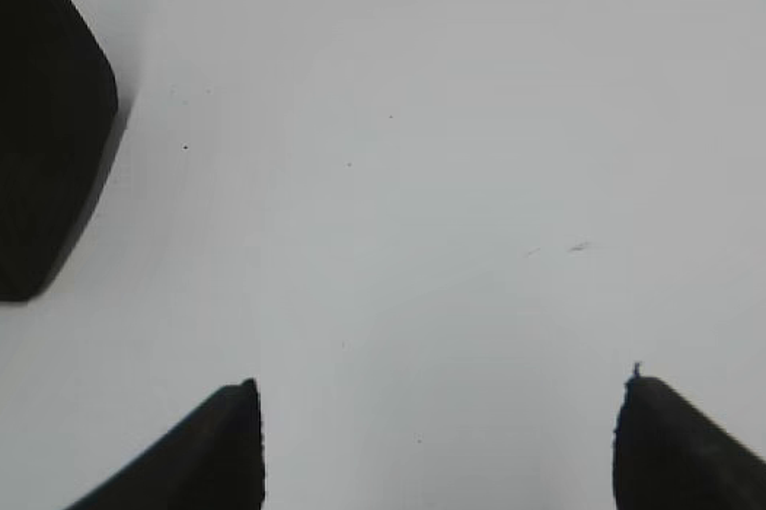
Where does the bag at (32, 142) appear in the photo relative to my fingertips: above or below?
above
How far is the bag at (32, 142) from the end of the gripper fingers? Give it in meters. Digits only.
0.326
